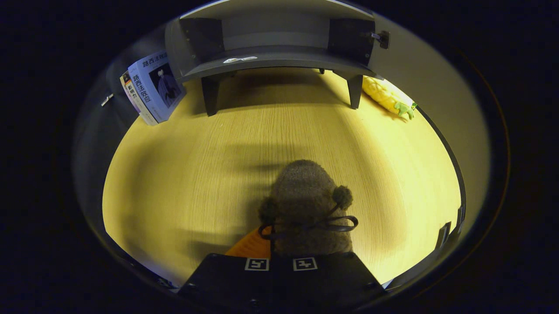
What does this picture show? A fisheye view of a light wood-grain surface with a fuzzy brown plush-like object at the gripper, a dark raised stand at the back, a book to the left and a yellow item with a green end to the right.
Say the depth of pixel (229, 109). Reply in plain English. Pixel (229, 109) appears at a camera distance of 10.7 inches.
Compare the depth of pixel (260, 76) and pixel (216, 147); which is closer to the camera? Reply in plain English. In the comparison between pixel (260, 76) and pixel (216, 147), the closer to the camera is pixel (216, 147).
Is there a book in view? Yes, there is.
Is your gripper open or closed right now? It looks closed around a fuzzy brown object, or nearly so.
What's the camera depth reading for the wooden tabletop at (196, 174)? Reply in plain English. From the lens, the wooden tabletop at (196, 174) is about 7.5 inches away.
